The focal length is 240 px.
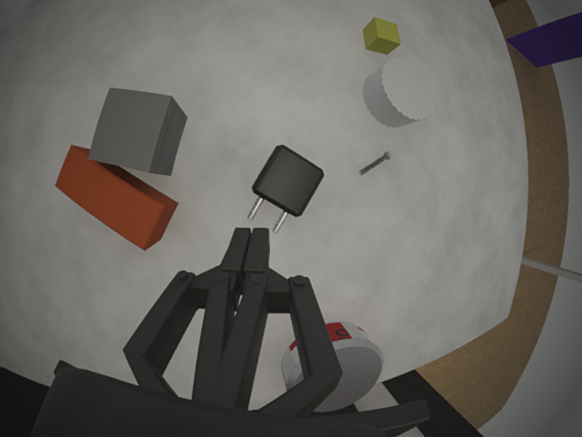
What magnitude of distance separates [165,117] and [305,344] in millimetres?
122

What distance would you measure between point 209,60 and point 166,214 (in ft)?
0.375

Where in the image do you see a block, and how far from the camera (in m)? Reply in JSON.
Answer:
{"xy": [138, 131], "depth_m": 0.106}

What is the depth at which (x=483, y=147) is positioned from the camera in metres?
0.207

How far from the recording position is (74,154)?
104 millimetres

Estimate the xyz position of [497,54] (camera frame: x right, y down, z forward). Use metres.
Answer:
(0.303, -0.240, 0.203)

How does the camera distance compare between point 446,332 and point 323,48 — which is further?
point 446,332

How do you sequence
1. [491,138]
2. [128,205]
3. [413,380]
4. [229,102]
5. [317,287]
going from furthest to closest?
[413,380] → [491,138] → [317,287] → [229,102] → [128,205]

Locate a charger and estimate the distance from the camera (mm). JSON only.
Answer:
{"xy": [285, 184], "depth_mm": 152}

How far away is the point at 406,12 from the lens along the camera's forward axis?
0.554ft

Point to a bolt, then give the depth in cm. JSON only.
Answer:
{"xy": [376, 163], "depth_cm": 17.5}

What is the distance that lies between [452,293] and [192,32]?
1.151ft

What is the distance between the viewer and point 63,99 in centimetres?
12.0

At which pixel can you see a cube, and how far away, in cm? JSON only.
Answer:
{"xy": [381, 35], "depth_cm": 14.5}

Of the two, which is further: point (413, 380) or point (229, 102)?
point (413, 380)

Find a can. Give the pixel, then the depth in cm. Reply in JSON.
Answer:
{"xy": [353, 361], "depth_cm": 16.0}

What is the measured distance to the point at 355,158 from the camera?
0.176 m

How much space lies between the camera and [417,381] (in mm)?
471

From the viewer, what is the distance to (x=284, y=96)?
16.0 centimetres

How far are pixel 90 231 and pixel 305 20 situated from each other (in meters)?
0.239

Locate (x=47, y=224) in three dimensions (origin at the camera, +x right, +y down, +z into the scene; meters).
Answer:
(-0.204, 0.005, 0.131)

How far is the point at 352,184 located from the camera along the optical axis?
0.178m
